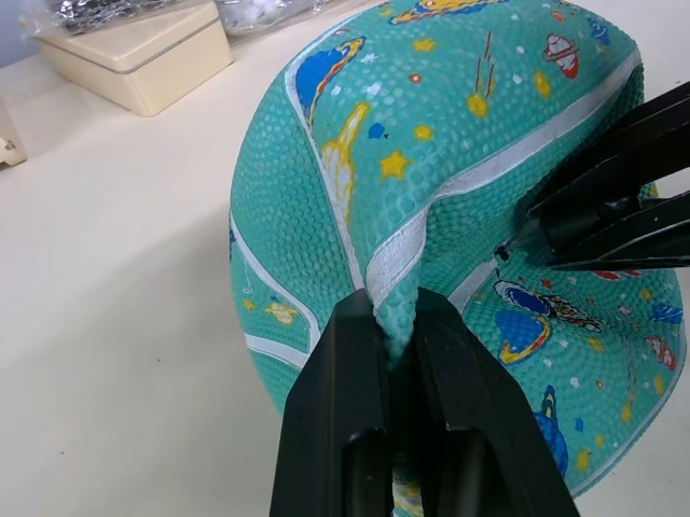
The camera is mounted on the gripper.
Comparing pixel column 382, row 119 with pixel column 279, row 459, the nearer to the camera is pixel column 279, row 459.
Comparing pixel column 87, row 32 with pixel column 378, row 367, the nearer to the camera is pixel column 378, row 367.
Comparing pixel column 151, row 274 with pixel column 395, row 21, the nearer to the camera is pixel column 395, row 21.
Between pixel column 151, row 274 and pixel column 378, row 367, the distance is 23.3 cm.
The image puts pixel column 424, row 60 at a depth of 8.8 cm.
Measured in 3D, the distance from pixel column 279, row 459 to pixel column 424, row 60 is 7.9 cm.
